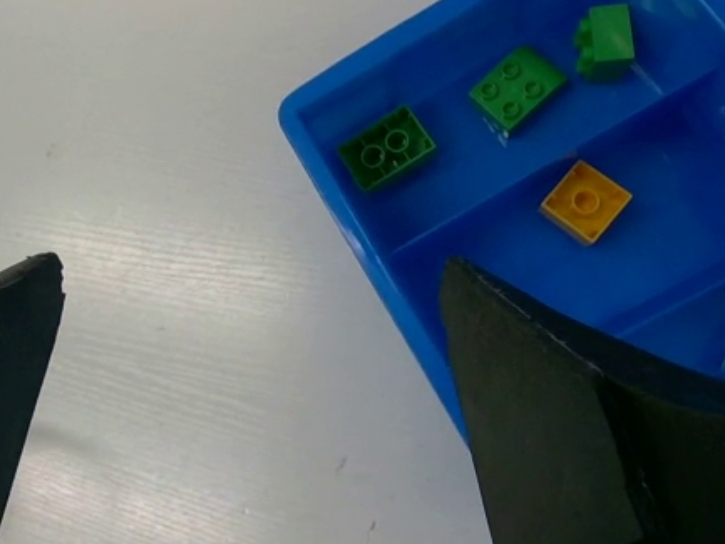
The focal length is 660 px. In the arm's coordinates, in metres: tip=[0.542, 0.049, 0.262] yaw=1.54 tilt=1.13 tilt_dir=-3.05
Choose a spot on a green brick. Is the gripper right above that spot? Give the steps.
Green brick: at (394, 143)
Going straight down, the gripper lands at: (372, 319)
Offset right in the image ≈ 0.018 m
Offset up in the image ≈ 0.098 m
Image right, in the arm's axes = (cos(yaw), sin(yaw)) = (cos(1.54), sin(1.54)) = (0.031, 1.000)
Image up, in the arm's axes = (-sin(yaw), cos(yaw)) = (-1.000, 0.031)
Move = offset right * image right + offset up * image up = 0.018 * (0.031, 1.000) + 0.098 * (-1.000, 0.031) = (-0.097, 0.021) m
Goal = tip + move = (0.542, 0.049) + (-0.097, 0.021) = (0.445, 0.070) m
Distance to move = sqrt((-0.097)^2 + 0.021^2) = 0.099 m
Lined up (within 0.02 m)? 0.099 >= 0.02, so no
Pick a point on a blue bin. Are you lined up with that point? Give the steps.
Blue bin: at (690, 133)
Going straight down, the gripper lands at: (372, 319)
Offset right in the image ≈ 0.174 m
Offset up in the image ≈ 0.095 m
Image right, in the arm's axes = (cos(yaw), sin(yaw)) = (cos(1.54), sin(1.54)) = (0.031, 1.000)
Image up, in the arm's axes = (-sin(yaw), cos(yaw)) = (-1.000, 0.031)
Move = offset right * image right + offset up * image up = 0.174 * (0.031, 1.000) + 0.095 * (-1.000, 0.031) = (-0.090, 0.177) m
Goal = tip + move = (0.542, 0.049) + (-0.090, 0.177) = (0.452, 0.226) m
Distance to move = sqrt((-0.090)^2 + 0.177^2) = 0.199 m
Lined up (within 0.02 m)? 0.199 >= 0.02, so no
